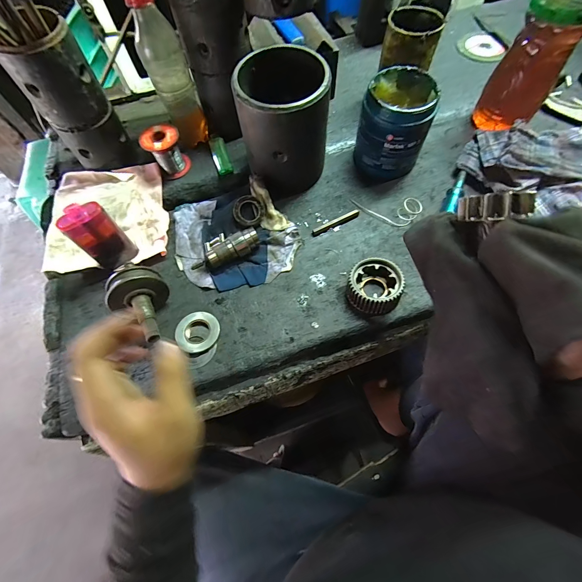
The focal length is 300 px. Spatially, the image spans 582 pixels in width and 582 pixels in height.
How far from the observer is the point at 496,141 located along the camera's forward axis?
40.4 centimetres

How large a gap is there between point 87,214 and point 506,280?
1.234ft

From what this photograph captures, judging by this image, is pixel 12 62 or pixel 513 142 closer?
pixel 12 62

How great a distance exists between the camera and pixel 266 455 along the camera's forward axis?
3.303ft

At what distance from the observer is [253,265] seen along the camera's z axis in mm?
383

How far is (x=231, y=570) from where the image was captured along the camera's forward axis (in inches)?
14.81

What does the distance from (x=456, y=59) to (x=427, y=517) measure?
2.315 feet

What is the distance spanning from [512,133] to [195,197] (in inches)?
17.65

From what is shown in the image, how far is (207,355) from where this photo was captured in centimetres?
33.8

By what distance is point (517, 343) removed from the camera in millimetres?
180

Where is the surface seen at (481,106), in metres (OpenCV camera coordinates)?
(0.290, -0.281, 0.449)

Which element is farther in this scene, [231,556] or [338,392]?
[338,392]

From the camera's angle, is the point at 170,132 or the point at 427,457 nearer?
the point at 427,457

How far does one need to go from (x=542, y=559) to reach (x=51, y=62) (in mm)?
599

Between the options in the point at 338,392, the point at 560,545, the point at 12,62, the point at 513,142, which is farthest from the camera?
the point at 338,392

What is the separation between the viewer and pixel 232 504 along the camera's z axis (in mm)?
411

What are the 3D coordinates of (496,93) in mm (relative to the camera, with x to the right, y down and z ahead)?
(295, -283, 423)

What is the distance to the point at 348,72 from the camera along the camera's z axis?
0.54 m

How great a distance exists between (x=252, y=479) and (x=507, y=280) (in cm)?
44.0

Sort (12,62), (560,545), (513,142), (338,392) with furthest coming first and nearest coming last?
(338,392) → (513,142) → (12,62) → (560,545)

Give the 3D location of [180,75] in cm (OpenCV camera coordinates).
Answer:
(-14.4, -28.3, 38.7)

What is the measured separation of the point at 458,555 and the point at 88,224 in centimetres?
44.2

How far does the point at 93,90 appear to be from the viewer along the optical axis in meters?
0.35
